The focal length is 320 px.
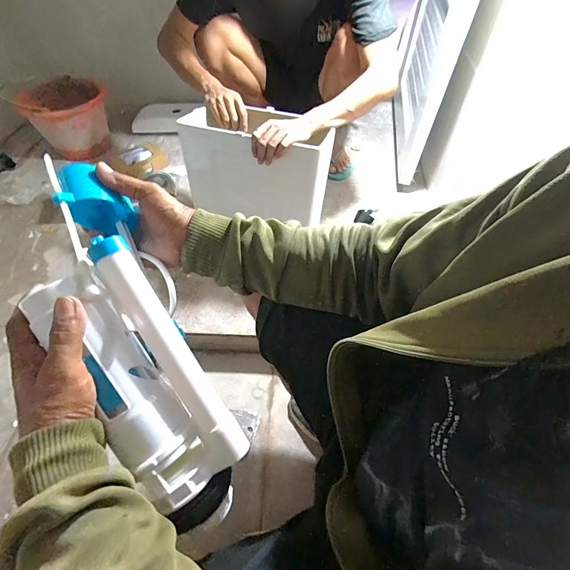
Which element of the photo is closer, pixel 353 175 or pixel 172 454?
pixel 172 454

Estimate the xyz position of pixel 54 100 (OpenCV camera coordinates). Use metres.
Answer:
(-0.821, -0.655, 1.127)

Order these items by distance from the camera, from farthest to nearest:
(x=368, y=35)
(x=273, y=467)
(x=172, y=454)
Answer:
1. (x=368, y=35)
2. (x=273, y=467)
3. (x=172, y=454)

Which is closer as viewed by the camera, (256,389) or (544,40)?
(544,40)

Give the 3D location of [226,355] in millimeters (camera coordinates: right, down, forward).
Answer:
(-152, 181, 818)

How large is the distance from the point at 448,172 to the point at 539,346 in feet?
3.33

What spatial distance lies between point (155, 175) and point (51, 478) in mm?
1027

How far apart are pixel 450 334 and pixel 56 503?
0.29 meters

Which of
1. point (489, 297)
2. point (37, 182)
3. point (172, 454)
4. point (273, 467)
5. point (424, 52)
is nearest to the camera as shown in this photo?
point (489, 297)

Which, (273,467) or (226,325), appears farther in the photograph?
(226,325)

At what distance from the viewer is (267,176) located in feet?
2.55

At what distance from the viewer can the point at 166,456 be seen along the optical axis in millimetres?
298

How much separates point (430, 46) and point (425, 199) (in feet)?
1.60

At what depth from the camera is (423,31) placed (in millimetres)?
967

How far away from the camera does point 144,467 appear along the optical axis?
0.29 metres

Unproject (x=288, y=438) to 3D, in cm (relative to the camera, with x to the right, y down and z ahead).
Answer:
(0.7, 34.1, 70.2)

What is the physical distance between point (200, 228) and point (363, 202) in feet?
2.63

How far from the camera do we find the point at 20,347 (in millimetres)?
292

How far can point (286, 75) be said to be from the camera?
4.373 feet

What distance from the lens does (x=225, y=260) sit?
0.38 meters

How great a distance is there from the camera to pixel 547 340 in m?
0.18

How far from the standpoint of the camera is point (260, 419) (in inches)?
28.54

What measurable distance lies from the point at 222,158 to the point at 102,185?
442mm
